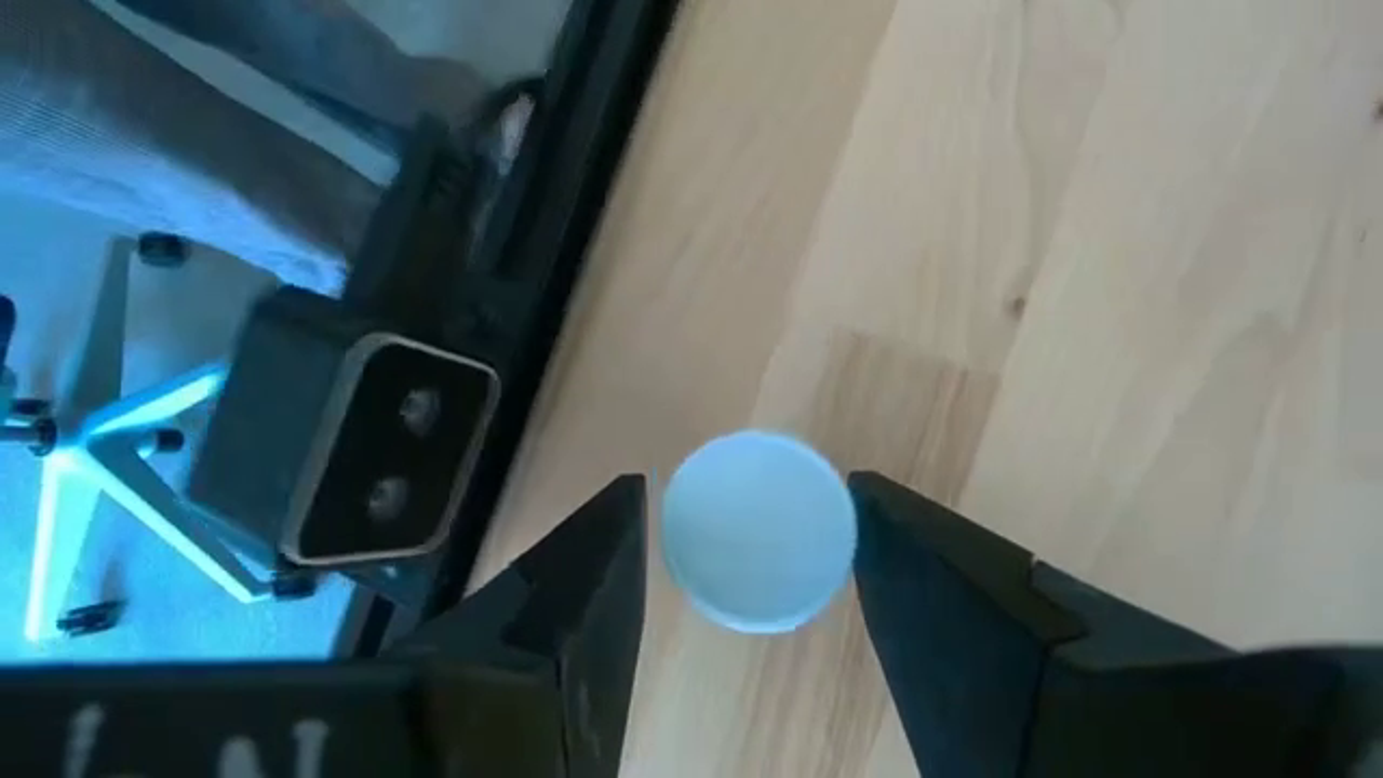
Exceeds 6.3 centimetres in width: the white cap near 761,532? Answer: No
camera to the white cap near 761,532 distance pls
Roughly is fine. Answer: 9 centimetres
